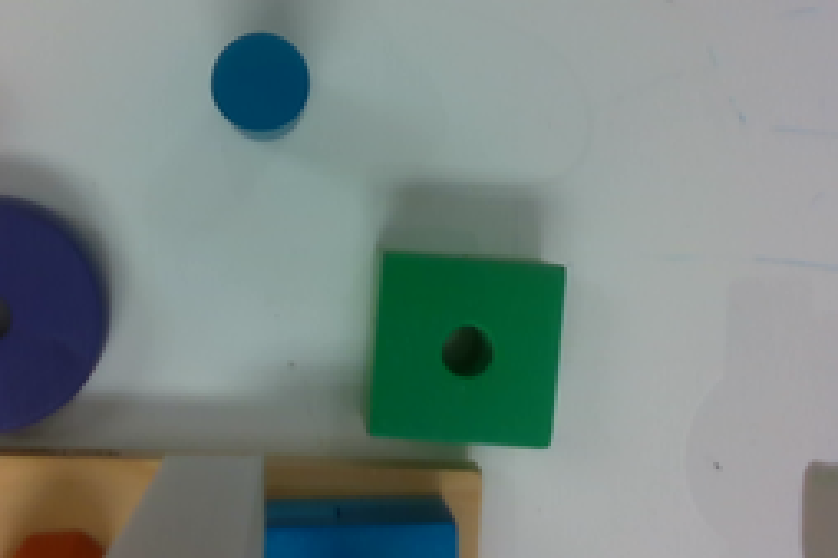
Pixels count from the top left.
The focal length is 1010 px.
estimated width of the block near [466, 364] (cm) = 5.8
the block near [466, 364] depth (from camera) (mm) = 345
